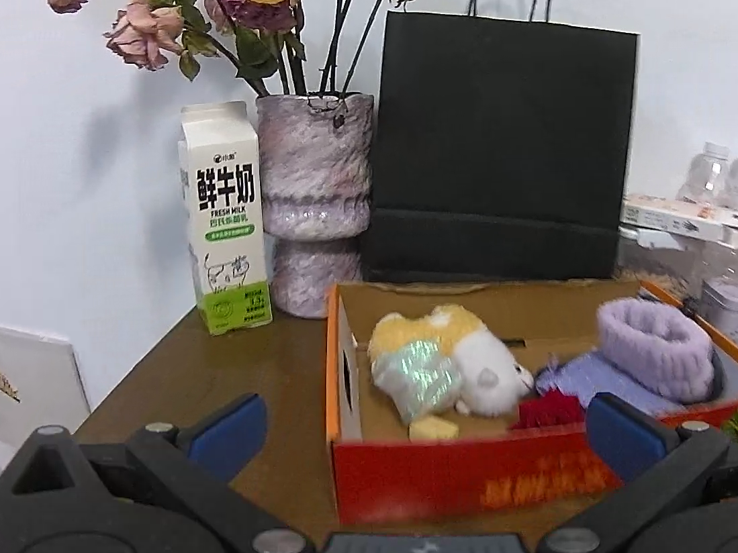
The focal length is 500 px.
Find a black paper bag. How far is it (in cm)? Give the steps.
Position in the image: (498, 154)
Endpoints: (374, 142), (626, 168)
Size in the image = √((626 − 374)² + (168 − 142)²) = 253 px
Actual size ≈ 24.8 cm
Distance = focal length × actual size ÷ size in the image = 500 × 24.8 ÷ 253 = 49.0 cm
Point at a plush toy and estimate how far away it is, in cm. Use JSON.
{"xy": [495, 382], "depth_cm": 36.5}
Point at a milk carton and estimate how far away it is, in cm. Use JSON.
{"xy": [219, 145], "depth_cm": 43.3}
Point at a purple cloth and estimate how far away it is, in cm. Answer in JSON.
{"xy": [648, 339], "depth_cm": 34.5}
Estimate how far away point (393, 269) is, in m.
0.51
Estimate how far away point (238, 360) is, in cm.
44.5
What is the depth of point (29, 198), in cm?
62.2
